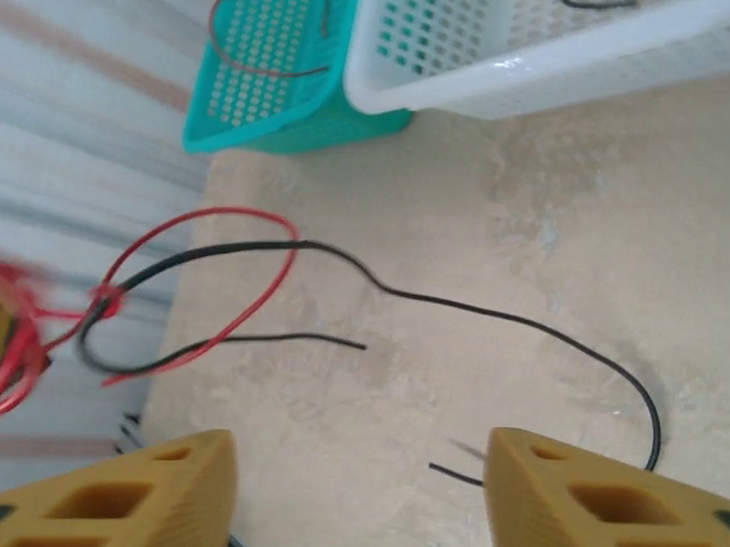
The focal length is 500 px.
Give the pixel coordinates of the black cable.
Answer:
(517, 318)

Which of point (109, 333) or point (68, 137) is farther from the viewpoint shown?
point (109, 333)

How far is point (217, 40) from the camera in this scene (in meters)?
0.528

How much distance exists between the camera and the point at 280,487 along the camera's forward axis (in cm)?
43.8

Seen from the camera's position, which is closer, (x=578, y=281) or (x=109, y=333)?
(x=578, y=281)

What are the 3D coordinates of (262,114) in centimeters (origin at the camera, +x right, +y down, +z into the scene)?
(-11.4, -17.7, 55.4)

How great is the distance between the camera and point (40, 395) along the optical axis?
662 mm

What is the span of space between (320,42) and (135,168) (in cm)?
33.8

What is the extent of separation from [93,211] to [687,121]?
686mm

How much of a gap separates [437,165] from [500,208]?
7.5 centimetres

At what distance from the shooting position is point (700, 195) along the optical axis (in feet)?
0.835

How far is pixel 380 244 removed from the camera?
1.371 feet

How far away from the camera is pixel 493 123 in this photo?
0.362 metres

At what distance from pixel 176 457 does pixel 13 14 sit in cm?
74.3

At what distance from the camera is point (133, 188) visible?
714 millimetres

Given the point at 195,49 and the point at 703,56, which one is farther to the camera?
the point at 195,49

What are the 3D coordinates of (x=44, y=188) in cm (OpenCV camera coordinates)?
(-41.8, -11.1, 64.2)

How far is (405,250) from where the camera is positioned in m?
0.396
